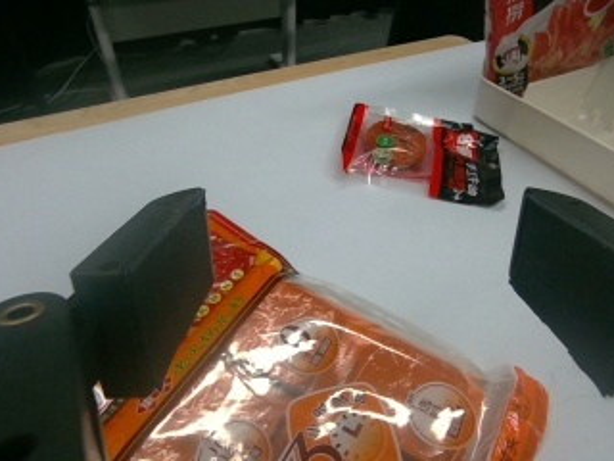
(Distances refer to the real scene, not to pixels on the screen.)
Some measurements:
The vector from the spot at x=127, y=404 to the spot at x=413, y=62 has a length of 0.534m.
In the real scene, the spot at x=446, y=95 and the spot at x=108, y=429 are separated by 0.482m, point to point.
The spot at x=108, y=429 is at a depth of 0.211m.
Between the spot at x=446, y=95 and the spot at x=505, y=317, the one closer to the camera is the spot at x=505, y=317.
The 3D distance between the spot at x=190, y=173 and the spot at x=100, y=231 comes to 0.091m.
